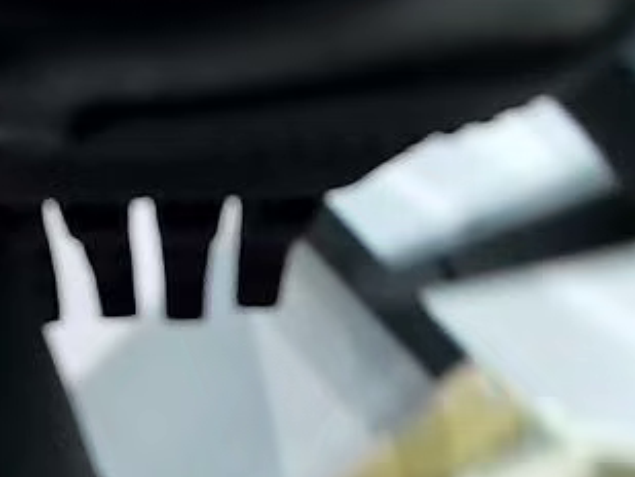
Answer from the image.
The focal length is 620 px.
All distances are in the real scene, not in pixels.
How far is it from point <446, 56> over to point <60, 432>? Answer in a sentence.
distance from point <446, 56> to point <60, 432> is roughly 2 in
